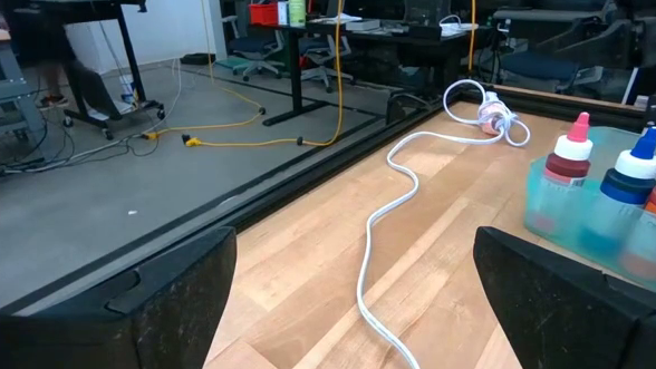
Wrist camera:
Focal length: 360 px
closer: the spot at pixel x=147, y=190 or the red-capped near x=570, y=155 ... The red-capped near x=570, y=155
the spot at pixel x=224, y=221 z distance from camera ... 0.38 metres
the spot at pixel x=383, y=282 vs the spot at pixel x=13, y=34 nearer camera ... The spot at pixel x=383, y=282
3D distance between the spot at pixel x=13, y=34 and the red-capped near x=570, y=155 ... 3.52 metres
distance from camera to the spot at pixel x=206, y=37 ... 4.49 metres
